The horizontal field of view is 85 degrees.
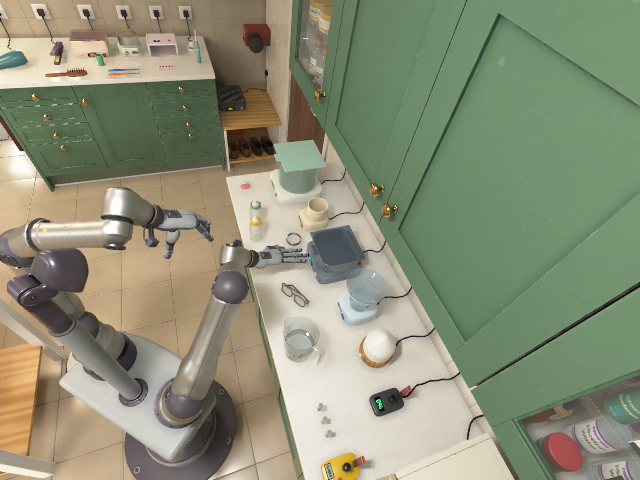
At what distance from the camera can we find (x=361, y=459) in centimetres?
97.4

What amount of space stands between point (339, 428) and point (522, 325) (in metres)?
0.785

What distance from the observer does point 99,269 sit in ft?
7.636

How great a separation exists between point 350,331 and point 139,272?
5.540ft

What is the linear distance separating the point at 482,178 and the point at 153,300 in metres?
2.193

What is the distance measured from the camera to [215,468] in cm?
169.4

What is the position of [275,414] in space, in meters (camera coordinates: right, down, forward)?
(-0.245, 0.962, 1.916)

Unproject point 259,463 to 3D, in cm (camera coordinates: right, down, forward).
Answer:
(-30.8, 113.7, 176.8)

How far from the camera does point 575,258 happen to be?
0.443 metres

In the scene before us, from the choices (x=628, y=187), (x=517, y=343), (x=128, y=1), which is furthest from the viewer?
(x=128, y=1)

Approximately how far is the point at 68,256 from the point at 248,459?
5.119 ft

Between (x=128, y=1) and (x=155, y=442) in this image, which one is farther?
(x=128, y=1)

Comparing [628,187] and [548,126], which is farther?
[548,126]

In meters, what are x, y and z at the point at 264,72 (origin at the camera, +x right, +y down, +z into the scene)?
(-0.493, -1.486, 3.083)

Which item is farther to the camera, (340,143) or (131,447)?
(131,447)

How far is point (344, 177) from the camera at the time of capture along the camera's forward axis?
186.6cm

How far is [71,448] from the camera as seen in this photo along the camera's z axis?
5.611ft

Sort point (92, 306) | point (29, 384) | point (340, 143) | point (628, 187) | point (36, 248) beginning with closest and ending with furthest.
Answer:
point (628, 187) → point (36, 248) → point (340, 143) → point (29, 384) → point (92, 306)

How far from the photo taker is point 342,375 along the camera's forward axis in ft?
4.006

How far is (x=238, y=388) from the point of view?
1.975 metres

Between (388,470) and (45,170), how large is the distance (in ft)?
9.583

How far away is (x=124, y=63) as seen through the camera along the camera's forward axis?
2.311 m

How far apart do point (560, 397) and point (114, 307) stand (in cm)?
235.0
